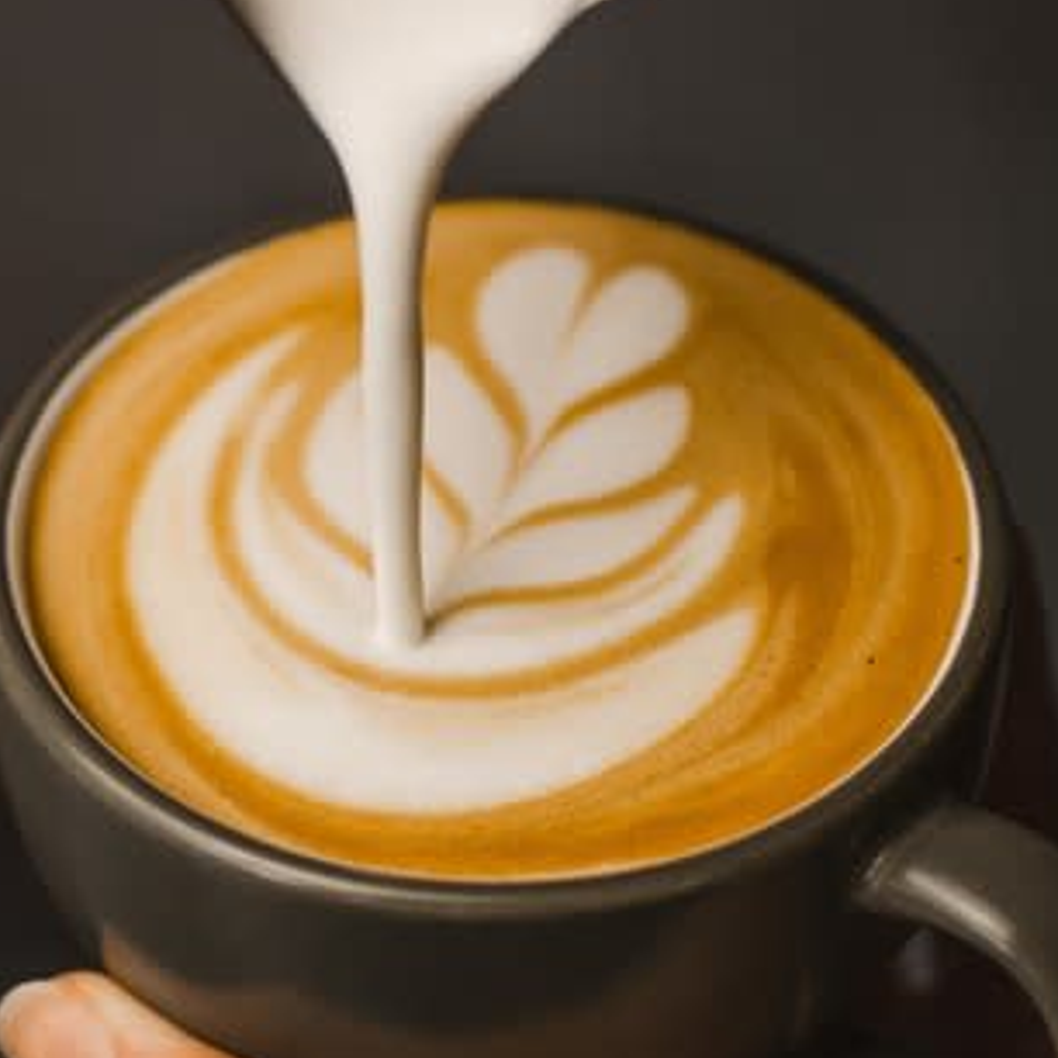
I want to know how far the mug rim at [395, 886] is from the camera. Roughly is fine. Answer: Roughly 406 mm from the viewpoint.
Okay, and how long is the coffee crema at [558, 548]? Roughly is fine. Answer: Roughly 101 mm at its longest.
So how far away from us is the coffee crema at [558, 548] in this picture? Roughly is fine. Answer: Around 461 mm.
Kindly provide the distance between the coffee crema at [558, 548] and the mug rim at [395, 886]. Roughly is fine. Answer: Around 65 mm, point to point.
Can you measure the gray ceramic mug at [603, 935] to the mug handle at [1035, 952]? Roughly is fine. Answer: Around 41 mm, point to point.
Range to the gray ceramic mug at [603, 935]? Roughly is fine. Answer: Maybe 407 mm.
